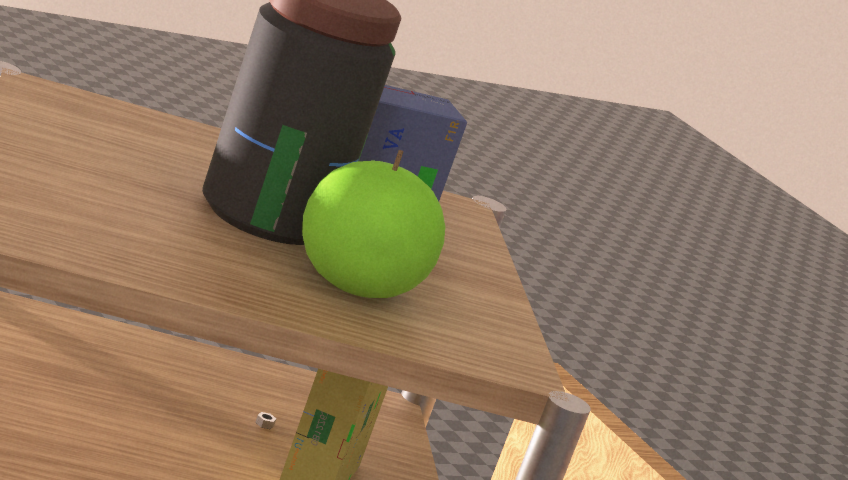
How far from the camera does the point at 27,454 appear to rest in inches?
41.91

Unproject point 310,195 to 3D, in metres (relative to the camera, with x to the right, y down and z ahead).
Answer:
(-0.057, -0.022, 1.062)

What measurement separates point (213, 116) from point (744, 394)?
1.615m

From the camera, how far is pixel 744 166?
702.1 cm

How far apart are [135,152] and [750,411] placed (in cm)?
392.9

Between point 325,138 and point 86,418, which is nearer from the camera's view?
point 325,138

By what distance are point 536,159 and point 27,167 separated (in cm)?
525.4

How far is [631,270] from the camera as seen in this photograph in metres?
5.601

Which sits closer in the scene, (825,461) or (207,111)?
(825,461)

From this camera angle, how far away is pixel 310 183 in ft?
3.473

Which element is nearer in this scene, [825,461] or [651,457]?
[651,457]

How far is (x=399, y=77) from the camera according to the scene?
6.619m

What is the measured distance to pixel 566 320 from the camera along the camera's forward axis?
508.0 centimetres

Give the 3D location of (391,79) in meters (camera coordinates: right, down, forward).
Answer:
(-0.101, -0.498, 6.566)

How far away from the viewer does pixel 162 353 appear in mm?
1229

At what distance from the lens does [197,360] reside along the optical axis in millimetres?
1236

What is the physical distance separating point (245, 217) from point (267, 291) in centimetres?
6.7
